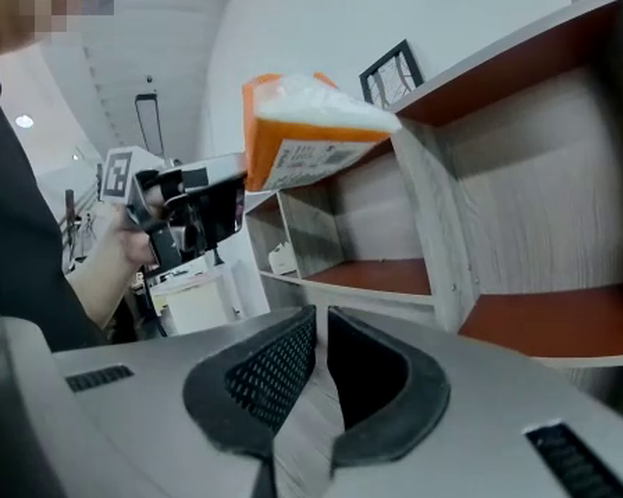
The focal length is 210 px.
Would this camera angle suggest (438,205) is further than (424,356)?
Yes

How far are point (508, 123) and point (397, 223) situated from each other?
9.67 inches

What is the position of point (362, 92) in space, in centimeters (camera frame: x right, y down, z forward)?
(9.8, -30.4, 33.2)

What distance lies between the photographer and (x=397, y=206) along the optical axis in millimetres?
362

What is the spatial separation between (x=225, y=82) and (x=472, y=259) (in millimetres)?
1496

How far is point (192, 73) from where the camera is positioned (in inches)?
57.03

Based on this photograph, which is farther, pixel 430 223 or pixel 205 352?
pixel 430 223

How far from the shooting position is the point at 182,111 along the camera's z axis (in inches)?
77.04

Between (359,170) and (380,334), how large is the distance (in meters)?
0.388

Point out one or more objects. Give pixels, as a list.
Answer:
- shelf [547, 135]
- pack [298, 141]

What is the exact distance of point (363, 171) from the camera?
0.400m

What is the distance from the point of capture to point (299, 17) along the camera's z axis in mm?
379

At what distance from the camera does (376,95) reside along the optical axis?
0.947 ft

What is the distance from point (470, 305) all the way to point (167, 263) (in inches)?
15.36

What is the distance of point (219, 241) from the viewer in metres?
0.269

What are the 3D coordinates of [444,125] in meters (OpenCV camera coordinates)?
(0.195, -0.174, 0.238)

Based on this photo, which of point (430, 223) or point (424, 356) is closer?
point (424, 356)

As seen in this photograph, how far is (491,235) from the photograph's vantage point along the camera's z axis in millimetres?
241
